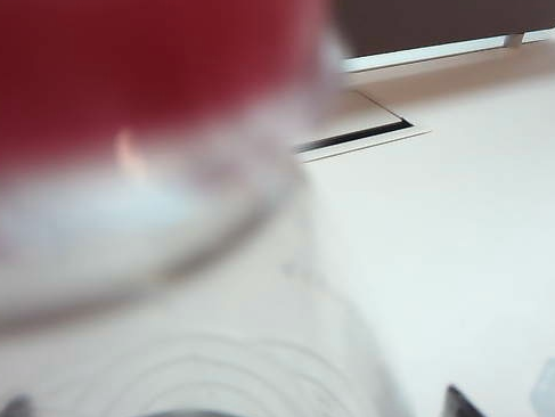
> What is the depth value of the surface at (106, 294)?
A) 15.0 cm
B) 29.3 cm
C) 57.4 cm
B) 29.3 cm
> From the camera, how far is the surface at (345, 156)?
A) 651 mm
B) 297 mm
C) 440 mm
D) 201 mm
C) 440 mm
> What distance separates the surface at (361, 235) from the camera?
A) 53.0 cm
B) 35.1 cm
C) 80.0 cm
B) 35.1 cm
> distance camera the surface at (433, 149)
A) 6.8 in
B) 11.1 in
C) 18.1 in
C) 18.1 in
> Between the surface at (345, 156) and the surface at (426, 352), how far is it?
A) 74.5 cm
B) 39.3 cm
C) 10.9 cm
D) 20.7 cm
D) 20.7 cm
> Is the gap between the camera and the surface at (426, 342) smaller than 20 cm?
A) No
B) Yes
A) No
